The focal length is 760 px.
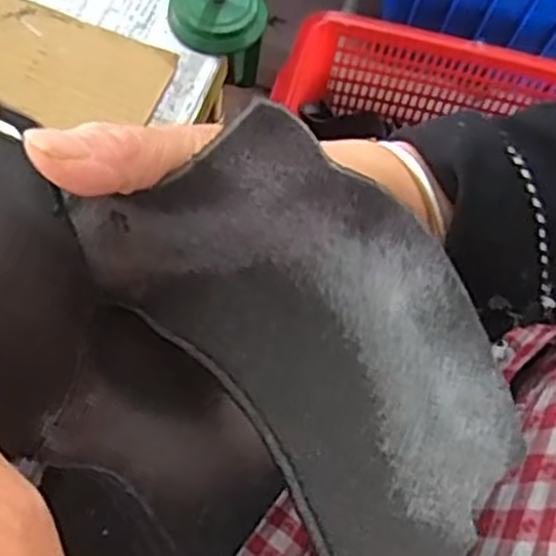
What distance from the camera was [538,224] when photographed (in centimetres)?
30.0

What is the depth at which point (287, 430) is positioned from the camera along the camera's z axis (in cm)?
25.4

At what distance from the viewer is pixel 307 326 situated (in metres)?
0.26

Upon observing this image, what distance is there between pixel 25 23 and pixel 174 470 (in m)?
0.30

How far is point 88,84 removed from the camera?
438 millimetres

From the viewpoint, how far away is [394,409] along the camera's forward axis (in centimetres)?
24.8

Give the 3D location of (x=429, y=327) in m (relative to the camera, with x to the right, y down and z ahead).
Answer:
(0.048, 0.015, 0.252)

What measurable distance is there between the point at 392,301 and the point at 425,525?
67 millimetres

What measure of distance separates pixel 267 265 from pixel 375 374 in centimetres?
5.0

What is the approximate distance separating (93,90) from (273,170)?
0.812 ft

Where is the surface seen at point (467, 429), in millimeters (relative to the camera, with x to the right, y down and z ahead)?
(57, 44, 243)

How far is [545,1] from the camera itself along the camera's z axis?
3.655 feet

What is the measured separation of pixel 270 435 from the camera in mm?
255

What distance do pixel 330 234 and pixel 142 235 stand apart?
0.216ft

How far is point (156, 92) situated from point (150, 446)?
23.1 centimetres

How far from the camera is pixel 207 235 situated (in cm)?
25.7

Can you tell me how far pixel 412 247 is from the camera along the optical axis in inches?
9.80

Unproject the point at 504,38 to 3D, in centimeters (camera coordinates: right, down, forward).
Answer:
(36.5, -38.8, 120.3)
